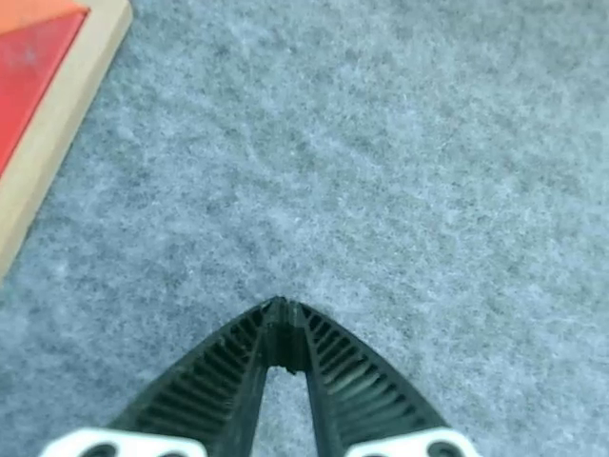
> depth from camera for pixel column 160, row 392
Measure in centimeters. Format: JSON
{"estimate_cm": 8.6}
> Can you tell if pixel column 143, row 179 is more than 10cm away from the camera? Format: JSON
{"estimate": true}
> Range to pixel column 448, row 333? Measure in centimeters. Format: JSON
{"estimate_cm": 15.1}
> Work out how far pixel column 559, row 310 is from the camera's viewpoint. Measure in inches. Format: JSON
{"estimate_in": 6.3}
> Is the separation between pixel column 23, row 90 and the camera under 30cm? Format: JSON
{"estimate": true}
